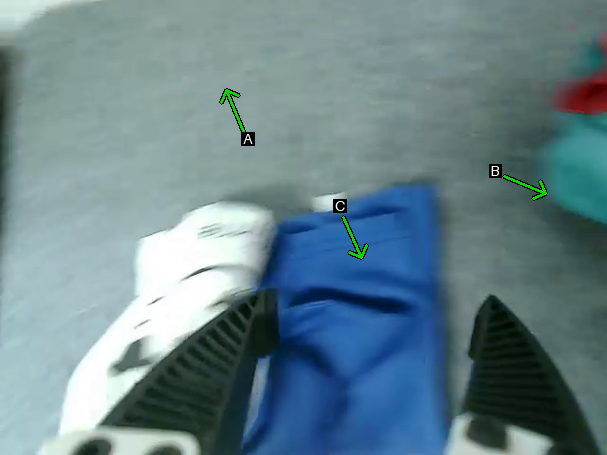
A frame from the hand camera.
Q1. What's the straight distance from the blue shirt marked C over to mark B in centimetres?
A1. 12.7

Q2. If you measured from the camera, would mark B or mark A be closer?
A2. mark B

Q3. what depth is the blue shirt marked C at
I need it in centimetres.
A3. 30.0

